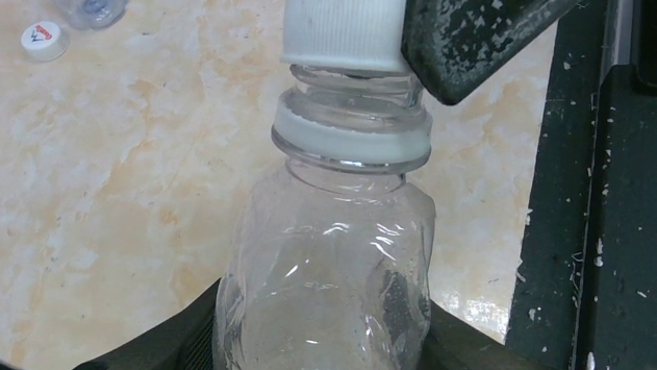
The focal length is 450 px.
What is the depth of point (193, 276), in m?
0.263
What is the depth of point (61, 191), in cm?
29.6
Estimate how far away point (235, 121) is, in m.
0.311
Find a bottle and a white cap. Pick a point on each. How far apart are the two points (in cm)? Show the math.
Bottle: pixel (323, 322), depth ≈ 8.7 cm
White cap: pixel (44, 39), depth ≈ 34.5 cm
Offset across the image ≈ 26.6 cm
Depth offset = 34.5 - 8.7 = 25.8 cm
Distance = sqrt(offset across the image^2 + depth offset^2) = sqrt(26.6^2 + 25.8^2) = 37.1 cm
